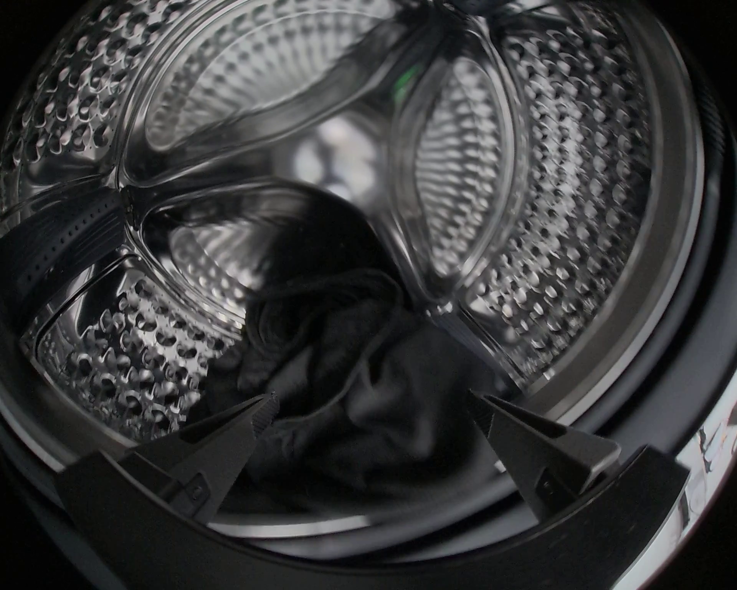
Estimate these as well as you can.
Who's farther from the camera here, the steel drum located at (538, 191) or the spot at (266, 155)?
The steel drum located at (538, 191).
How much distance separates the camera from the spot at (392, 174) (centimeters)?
Approximately 16.7cm.
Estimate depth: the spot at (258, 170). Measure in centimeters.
Approximately 14.3cm.
